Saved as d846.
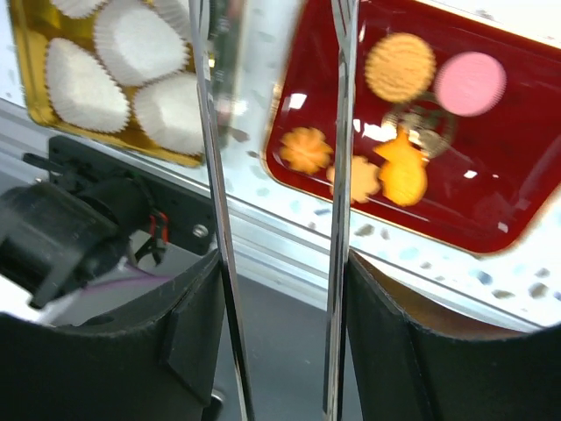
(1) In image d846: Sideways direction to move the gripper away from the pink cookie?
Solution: left
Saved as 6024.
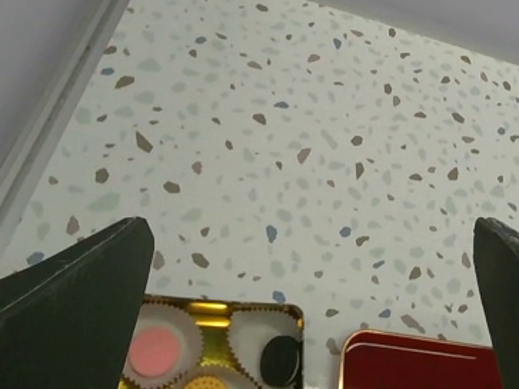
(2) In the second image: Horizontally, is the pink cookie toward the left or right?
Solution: left
